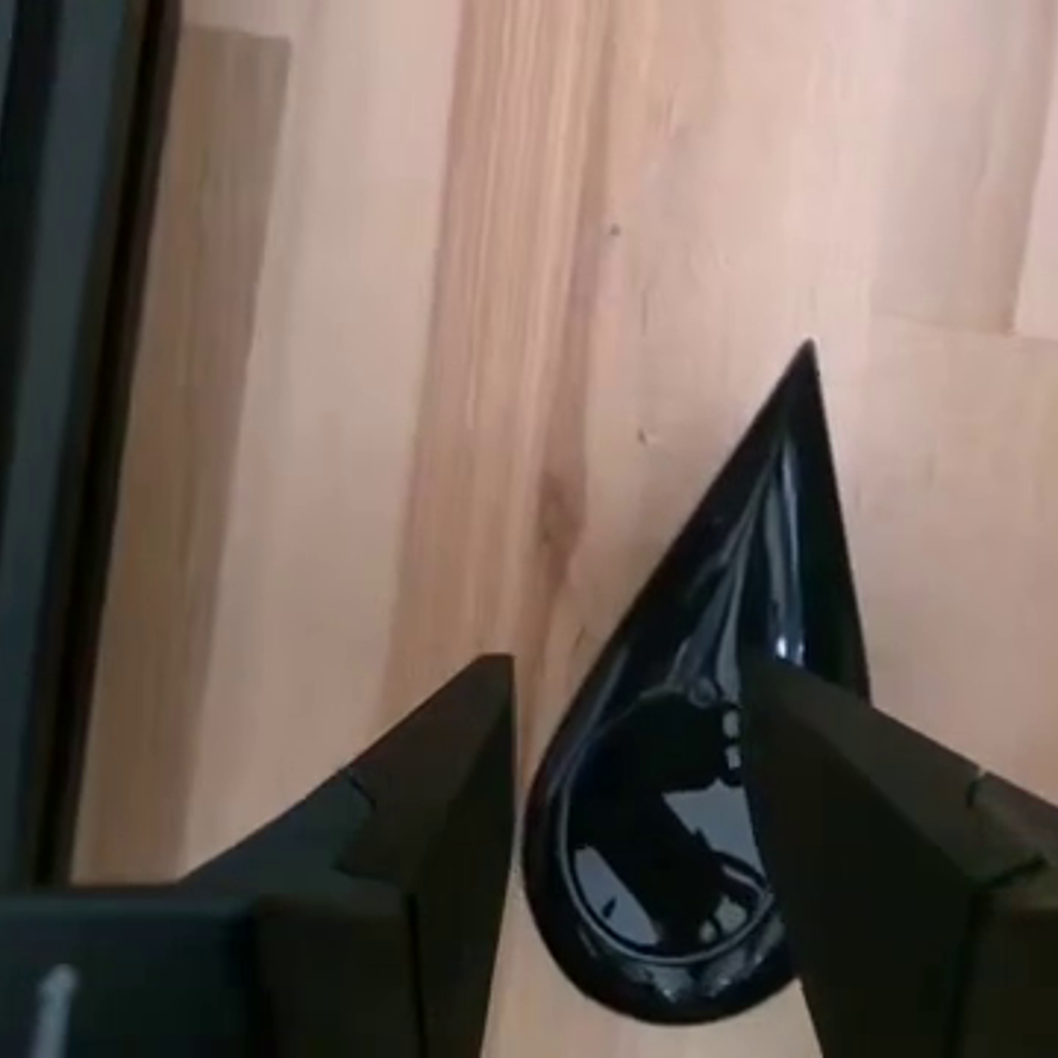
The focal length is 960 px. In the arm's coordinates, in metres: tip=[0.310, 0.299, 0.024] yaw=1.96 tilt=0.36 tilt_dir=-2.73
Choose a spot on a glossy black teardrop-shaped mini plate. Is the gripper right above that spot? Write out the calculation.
Glossy black teardrop-shaped mini plate: at (703, 771)
Going straight down, the gripper lands at: (626, 684)
Offset right in the image: about 0.010 m
Offset up in the image: about -0.012 m
Image right, in the arm's axes = (cos(yaw), sin(yaw)) = (cos(1.96), sin(1.96)) = (-0.379, 0.925)
Image up, in the arm's axes = (-sin(yaw), cos(yaw)) = (-0.925, -0.379)
Move = offset right * image right + offset up * image up = 0.010 * (-0.379, 0.925) + (-0.012) * (-0.925, -0.379) = (0.007, 0.014) m
New position = tip + move = (0.310, 0.299) + (0.007, 0.014) = (0.317, 0.313) m
Length of the move = sqrt(0.007^2 + 0.014^2) = 0.016 m
Lined up (within 0.02 m)? 0.016 < 0.02, so yes
